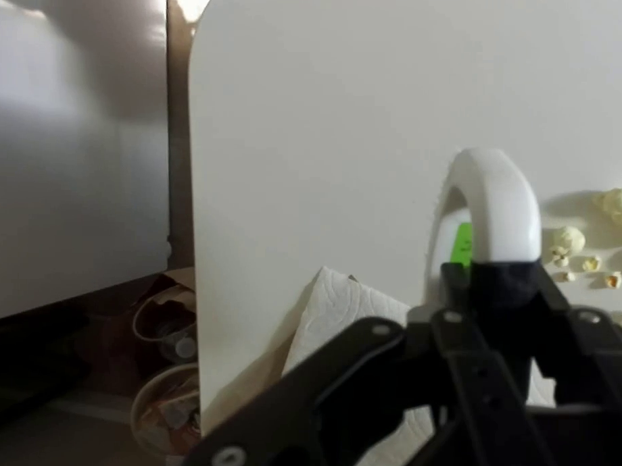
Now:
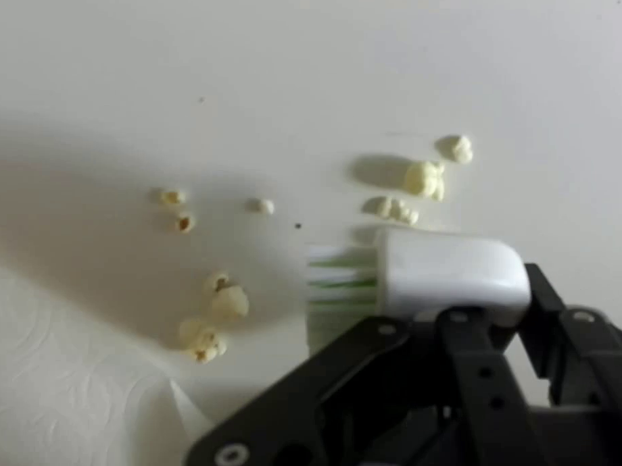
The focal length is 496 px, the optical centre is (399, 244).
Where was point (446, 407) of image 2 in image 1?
on the gripper
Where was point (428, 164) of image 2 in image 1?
out of view
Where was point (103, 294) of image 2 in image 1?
hidden
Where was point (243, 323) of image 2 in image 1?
out of view
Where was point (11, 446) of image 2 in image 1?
out of view
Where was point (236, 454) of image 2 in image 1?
on the gripper
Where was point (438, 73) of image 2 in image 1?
out of view
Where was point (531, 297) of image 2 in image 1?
on the gripper
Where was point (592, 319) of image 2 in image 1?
on the gripper
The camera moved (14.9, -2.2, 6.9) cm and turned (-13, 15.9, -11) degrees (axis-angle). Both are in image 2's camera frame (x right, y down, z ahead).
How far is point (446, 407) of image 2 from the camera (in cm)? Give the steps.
Match in image 1: it moves with the camera, so can't triangulate
Depth by eye: about 10.9 cm
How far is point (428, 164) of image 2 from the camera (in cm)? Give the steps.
Match in image 1: out of view, so can't triangulate
Depth by eye: about 20.1 cm
